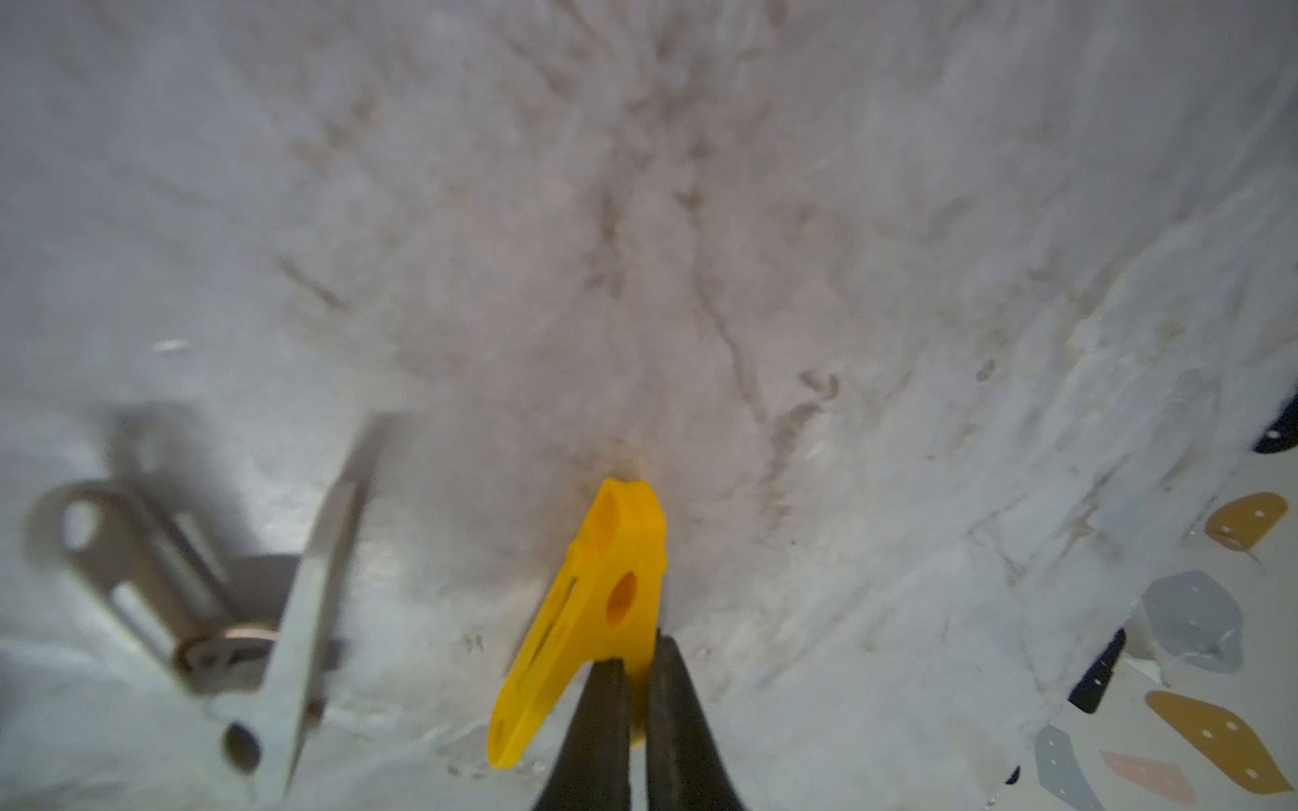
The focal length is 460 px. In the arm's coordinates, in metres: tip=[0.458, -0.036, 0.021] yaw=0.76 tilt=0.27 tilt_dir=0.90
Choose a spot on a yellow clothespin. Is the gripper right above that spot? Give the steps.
Yellow clothespin: pixel (582, 617)
Spot straight below the gripper: (637, 642)
Gap right in the image ≈ -0.013 m
Gap up in the image ≈ 0.023 m
Image right, in the arm's axes = (cos(yaw), sin(yaw)) = (cos(0.76), sin(0.76)) = (0.725, 0.689)
Image up, in the arm's axes = (-sin(yaw), cos(yaw)) = (-0.689, 0.725)
Move = gap right * image right + gap up * image up = -0.013 * (0.725, 0.689) + 0.023 * (-0.689, 0.725) = (-0.025, 0.008) m
Goal = tip + move = (0.458, -0.036) + (-0.025, 0.008) = (0.433, -0.028) m
Distance to move = sqrt((-0.025)^2 + 0.008^2) = 0.026 m
Lined up (within 0.02 m)? 0.026 >= 0.02, so no
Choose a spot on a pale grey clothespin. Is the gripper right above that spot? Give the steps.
Pale grey clothespin: pixel (289, 631)
Spot straight below the gripper: (637, 642)
Gap right in the image ≈ -0.052 m
Gap up in the image ≈ 0.032 m
Image right, in the arm's axes = (cos(yaw), sin(yaw)) = (cos(0.76), sin(0.76)) = (0.725, 0.689)
Image up, in the arm's axes = (-sin(yaw), cos(yaw)) = (-0.689, 0.725)
Move = gap right * image right + gap up * image up = -0.052 * (0.725, 0.689) + 0.032 * (-0.689, 0.725) = (-0.060, -0.013) m
Goal = tip + move = (0.458, -0.036) + (-0.060, -0.013) = (0.398, -0.049) m
Distance to move = sqrt((-0.060)^2 + (-0.013)^2) = 0.061 m
Lined up (within 0.02 m)? 0.061 >= 0.02, so no
